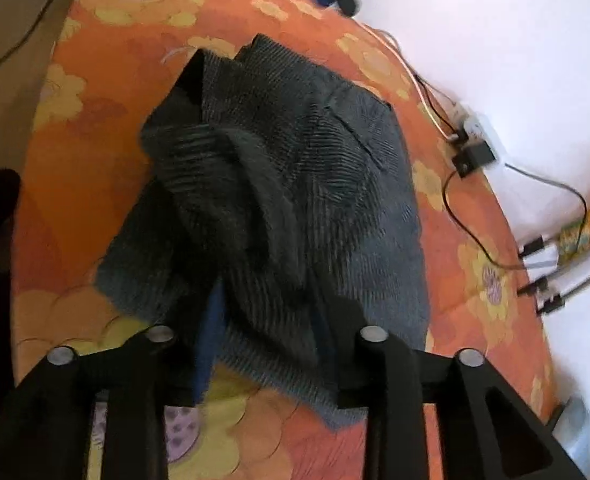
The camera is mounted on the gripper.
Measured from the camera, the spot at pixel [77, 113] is 175 mm away.
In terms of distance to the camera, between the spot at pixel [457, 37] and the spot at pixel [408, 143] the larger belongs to the spot at pixel [457, 37].
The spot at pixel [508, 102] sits 469 mm from the camera.
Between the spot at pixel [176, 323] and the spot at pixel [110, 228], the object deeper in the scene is the spot at pixel [110, 228].
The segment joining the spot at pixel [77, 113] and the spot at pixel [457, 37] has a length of 675 mm.
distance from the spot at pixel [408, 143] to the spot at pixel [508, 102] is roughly 271 mm
